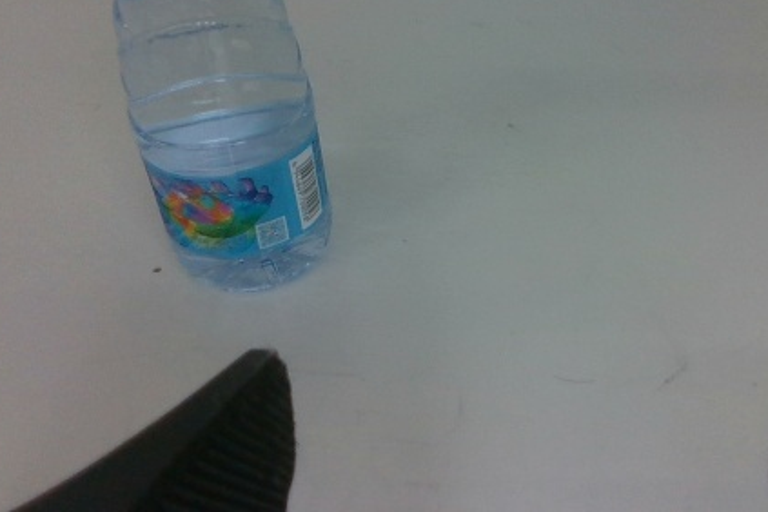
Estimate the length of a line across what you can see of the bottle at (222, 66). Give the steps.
Real span ≈ 6.1 cm
Edge pixels: (125, 87), (299, 50)
Span in the image = √((299 − 125)² + (87 − 50)²) = 178 px
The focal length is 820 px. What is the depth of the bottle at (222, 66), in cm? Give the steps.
Depth = focal length × real span / span in the image = 820 × 6.1 / 178 = 28.1 cm
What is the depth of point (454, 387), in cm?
29.8
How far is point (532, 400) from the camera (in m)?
0.293
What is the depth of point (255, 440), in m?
0.101
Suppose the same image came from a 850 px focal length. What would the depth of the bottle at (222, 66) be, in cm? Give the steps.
Depth = focal length × real span / span in the image = 850 × 6.1 / 178 = 29.1 cm
